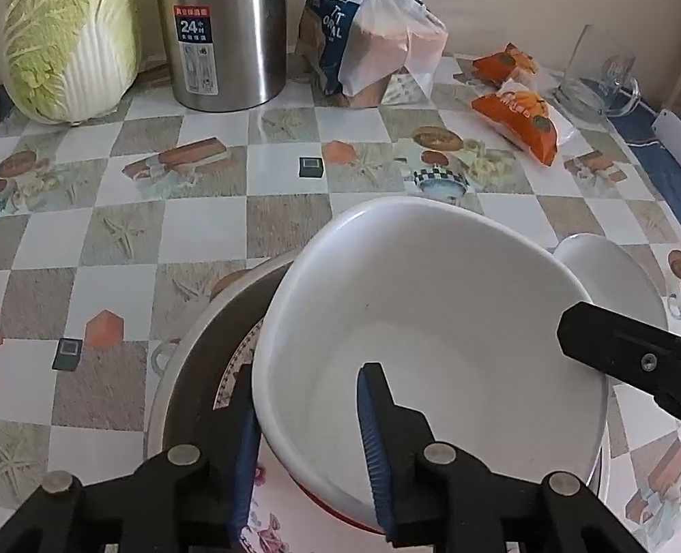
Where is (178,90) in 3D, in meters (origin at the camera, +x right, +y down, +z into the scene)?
(-0.166, -0.195, 0.382)

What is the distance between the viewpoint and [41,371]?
227 millimetres

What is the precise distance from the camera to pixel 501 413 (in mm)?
144

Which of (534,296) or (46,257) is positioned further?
(46,257)

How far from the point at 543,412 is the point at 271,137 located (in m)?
0.325

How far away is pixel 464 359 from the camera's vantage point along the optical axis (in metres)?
0.159

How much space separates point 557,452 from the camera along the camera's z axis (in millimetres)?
118

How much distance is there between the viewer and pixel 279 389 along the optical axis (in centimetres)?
11.2

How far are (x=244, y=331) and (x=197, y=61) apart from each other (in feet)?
0.913

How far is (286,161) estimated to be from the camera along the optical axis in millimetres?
352

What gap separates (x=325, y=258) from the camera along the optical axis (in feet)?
0.449

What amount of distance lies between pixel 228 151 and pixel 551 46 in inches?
19.97

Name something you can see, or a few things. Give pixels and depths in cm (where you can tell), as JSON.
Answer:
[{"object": "white bowl", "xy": [420, 319], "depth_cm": 16.3}, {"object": "desk", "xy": [52, 278], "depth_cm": 26.5}, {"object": "napa cabbage", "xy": [72, 19], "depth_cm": 25.0}, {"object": "glass mug", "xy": [601, 73]}]

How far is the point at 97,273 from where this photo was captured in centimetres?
27.3

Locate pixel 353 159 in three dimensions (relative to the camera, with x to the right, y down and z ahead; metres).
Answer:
(0.012, -0.104, 0.362)

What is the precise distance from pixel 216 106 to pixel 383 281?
0.315 metres

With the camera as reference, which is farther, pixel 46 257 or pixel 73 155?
pixel 73 155

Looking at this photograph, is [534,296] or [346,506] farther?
[534,296]
